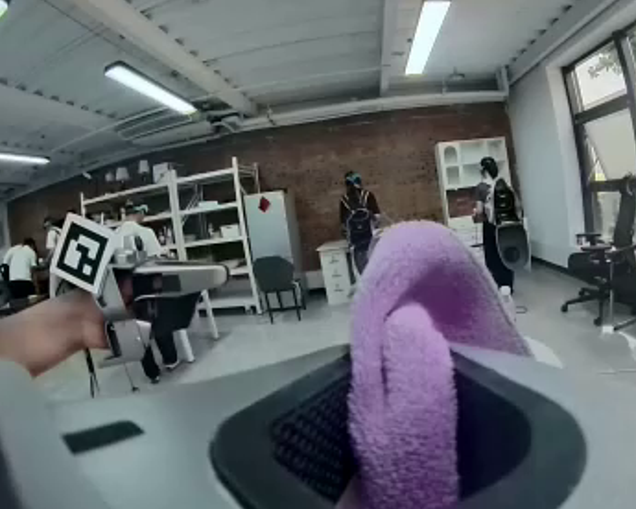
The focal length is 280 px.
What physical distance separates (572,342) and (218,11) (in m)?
3.78

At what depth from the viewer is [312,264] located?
164.87 inches

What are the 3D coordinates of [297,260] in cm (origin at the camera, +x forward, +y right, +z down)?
(384.3, -27.4, 8.8)

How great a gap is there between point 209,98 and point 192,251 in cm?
210.0

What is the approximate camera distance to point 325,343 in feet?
8.78

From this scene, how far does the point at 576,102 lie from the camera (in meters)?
1.92

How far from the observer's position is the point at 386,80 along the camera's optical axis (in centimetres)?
287.2

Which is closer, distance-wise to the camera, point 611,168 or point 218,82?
point 611,168

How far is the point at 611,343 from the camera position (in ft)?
4.06

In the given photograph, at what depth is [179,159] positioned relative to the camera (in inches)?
170.54

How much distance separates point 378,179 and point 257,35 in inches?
93.70

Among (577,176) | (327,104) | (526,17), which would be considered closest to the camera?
(526,17)

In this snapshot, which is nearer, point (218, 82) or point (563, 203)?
point (563, 203)

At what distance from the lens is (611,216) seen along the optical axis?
1.90m

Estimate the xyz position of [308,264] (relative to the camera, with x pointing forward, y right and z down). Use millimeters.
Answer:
(4197, -139, 150)

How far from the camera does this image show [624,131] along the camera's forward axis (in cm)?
141.6

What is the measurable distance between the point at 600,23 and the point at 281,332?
174.45 inches
